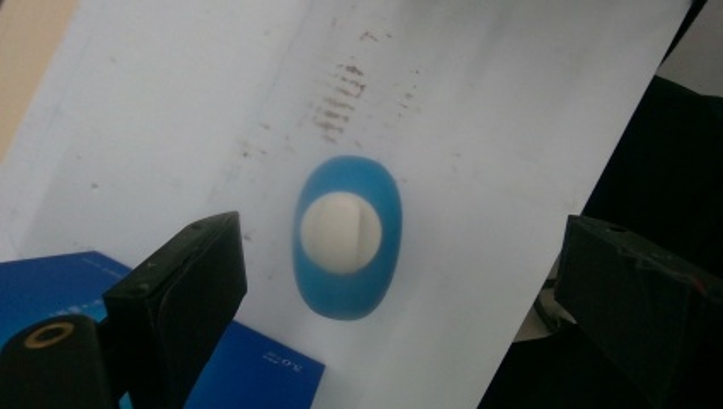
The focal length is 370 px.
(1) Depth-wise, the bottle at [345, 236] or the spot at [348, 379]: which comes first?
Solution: bottle at [345, 236]
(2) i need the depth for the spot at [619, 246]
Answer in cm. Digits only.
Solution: 7.6
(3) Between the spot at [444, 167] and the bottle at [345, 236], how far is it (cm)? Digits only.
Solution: 21.4
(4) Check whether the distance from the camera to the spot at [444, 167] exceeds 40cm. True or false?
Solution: False.
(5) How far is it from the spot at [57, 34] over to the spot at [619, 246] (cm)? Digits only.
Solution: 47.3
